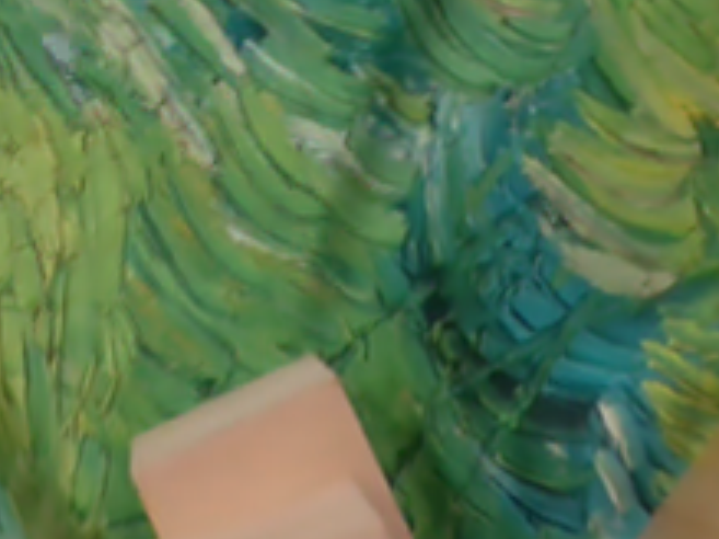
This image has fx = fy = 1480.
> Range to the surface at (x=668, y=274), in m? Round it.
0.47
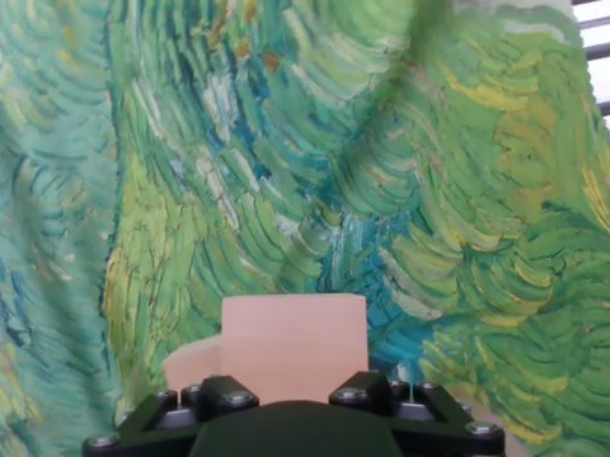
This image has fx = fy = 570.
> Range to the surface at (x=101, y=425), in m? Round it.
0.37
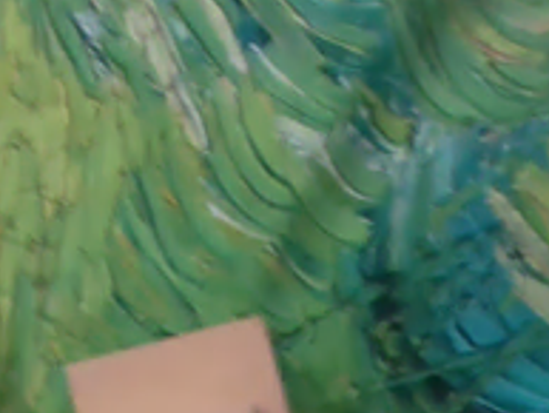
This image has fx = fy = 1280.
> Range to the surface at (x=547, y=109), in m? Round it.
0.44
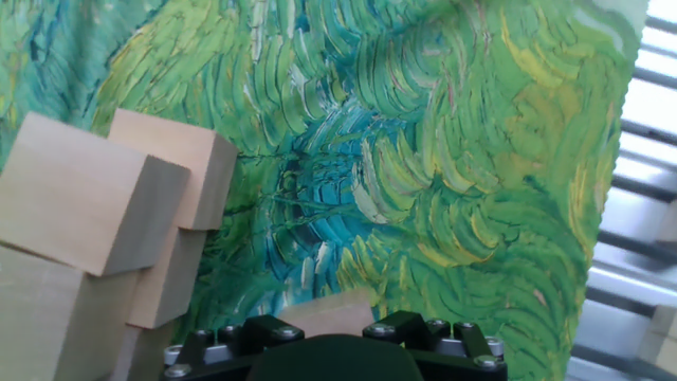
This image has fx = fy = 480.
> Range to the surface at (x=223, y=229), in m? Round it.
0.33
